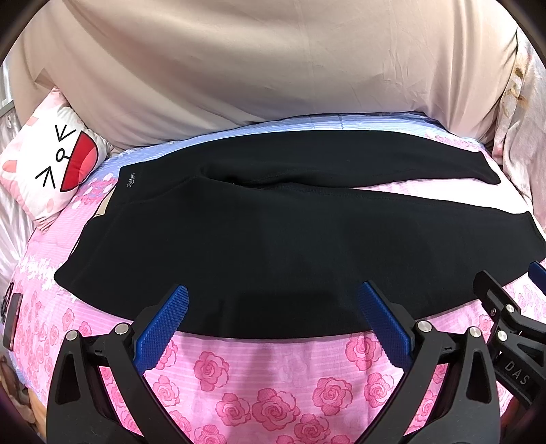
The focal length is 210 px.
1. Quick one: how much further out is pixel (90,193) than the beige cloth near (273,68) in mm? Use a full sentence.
With the beige cloth near (273,68) set to zero depth, pixel (90,193) sits at 90 millimeters.
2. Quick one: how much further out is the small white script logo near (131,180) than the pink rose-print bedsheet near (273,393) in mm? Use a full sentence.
With the pink rose-print bedsheet near (273,393) set to zero depth, the small white script logo near (131,180) sits at 262 millimeters.
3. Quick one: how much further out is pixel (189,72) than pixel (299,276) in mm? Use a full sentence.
With pixel (299,276) set to zero depth, pixel (189,72) sits at 120 millimeters.
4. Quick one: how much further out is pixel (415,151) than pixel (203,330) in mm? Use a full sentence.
With pixel (203,330) set to zero depth, pixel (415,151) sits at 168 millimeters.
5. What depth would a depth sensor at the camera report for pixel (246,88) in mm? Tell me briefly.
The depth of pixel (246,88) is 381 millimeters.
